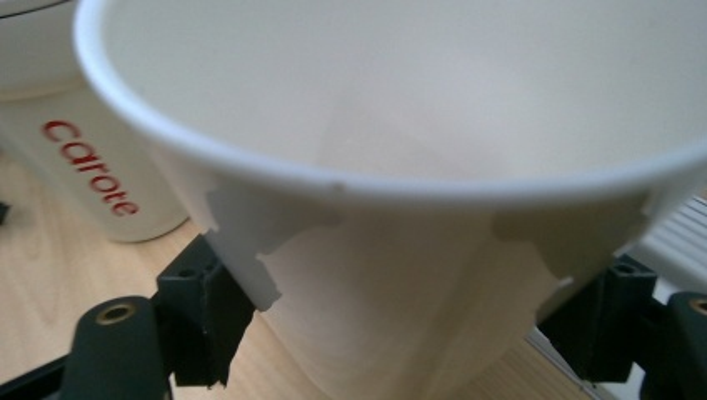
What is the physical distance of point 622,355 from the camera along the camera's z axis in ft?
0.231

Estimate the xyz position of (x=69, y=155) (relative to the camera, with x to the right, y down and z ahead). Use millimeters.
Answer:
(-133, -21, 169)

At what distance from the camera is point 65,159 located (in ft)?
0.555

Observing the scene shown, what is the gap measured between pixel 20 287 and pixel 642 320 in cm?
27.0

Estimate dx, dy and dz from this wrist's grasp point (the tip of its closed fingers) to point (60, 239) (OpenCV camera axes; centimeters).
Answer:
(-18.5, 1.7, 10.4)

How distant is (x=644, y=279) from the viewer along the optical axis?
0.216 feet

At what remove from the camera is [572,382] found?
16.9 centimetres

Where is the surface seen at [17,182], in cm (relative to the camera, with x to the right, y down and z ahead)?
(-23.2, -1.2, 24.9)

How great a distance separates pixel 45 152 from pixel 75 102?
1.30 inches

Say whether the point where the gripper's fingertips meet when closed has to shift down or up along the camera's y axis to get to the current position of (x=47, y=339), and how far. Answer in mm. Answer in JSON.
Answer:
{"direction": "down", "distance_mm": 63}

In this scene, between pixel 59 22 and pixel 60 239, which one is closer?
pixel 59 22

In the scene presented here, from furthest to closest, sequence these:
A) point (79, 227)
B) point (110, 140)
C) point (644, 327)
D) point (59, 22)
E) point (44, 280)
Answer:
point (79, 227) → point (44, 280) → point (110, 140) → point (59, 22) → point (644, 327)

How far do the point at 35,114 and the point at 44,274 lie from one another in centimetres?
10.1

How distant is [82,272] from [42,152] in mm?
73

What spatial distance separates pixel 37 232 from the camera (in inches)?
8.66

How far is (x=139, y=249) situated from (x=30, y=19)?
124 mm

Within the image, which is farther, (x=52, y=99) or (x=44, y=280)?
(x=44, y=280)

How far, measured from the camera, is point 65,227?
0.729 feet

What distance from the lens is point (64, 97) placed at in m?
0.150

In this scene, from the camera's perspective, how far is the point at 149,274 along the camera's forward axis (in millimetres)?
201

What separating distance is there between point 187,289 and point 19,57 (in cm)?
13.8

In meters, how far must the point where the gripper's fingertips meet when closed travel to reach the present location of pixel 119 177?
0.148

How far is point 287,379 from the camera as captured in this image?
168 mm

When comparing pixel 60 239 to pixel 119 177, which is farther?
pixel 60 239

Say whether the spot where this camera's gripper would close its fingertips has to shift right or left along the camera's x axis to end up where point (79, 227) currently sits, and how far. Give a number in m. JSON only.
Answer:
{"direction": "left", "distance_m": 0.178}

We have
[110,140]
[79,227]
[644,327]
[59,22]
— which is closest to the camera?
[644,327]

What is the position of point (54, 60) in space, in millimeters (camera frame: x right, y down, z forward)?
(-117, -55, 141)
